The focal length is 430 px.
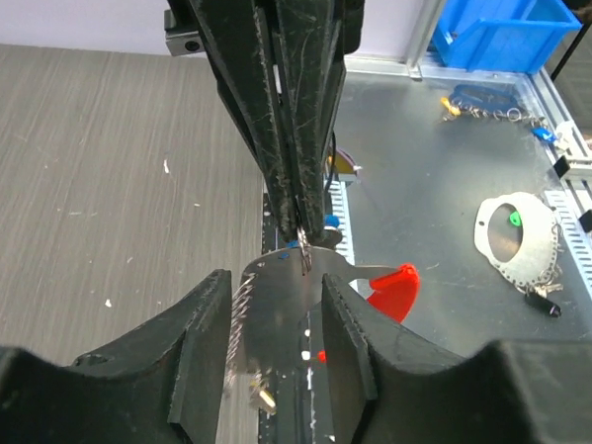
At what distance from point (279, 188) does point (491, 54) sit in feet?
2.93

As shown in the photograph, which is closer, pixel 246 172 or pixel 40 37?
pixel 246 172

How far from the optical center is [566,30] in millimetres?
835

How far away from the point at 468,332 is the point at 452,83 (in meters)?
0.53

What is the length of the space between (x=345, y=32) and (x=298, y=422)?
428 mm

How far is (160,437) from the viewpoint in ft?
0.21

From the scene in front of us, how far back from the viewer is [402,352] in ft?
0.25

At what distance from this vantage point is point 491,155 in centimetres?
75.5

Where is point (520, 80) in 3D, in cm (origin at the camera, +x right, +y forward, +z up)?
(46.3, 89.5, 29.2)

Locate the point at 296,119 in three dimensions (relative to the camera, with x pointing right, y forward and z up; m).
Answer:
(0.000, 0.127, 0.030)

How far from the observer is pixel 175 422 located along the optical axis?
7.1 centimetres

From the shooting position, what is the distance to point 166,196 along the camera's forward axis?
0.63 metres

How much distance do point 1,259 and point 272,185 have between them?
0.56 metres

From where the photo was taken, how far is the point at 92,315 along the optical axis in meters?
0.51

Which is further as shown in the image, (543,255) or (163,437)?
(543,255)

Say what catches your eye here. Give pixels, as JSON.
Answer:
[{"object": "dangling red tag", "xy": [390, 293]}, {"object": "keyring", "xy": [273, 265]}]

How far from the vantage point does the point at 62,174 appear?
0.63 m

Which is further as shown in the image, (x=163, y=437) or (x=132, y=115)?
(x=132, y=115)
